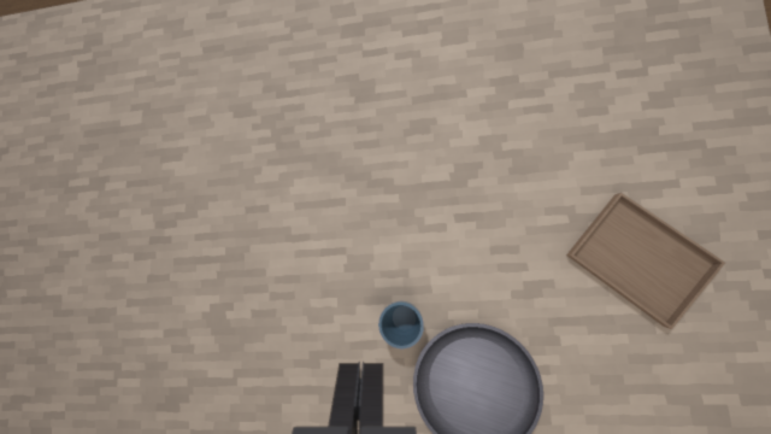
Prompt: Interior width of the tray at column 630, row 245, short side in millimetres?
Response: 84 mm

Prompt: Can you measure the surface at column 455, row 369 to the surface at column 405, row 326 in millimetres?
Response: 74 mm

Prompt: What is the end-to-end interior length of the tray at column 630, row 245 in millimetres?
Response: 115 mm

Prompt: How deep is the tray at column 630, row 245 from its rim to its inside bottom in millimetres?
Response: 10 mm

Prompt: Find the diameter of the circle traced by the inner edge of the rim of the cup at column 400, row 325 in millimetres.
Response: 42 mm

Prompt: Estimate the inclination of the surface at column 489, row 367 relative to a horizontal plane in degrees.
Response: 0°

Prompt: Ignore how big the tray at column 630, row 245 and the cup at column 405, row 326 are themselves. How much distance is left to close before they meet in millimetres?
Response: 176 mm

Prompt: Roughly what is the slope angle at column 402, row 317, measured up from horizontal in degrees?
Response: 0°

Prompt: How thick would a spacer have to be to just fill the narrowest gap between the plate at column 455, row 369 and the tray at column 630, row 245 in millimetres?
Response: 109 mm

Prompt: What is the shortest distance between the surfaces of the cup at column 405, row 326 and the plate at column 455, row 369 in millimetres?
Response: 18 mm

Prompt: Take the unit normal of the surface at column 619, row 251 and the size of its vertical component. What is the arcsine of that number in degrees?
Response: 90°

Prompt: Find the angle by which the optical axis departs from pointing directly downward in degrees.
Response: 10°

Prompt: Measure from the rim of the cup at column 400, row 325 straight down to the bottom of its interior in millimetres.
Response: 41 mm

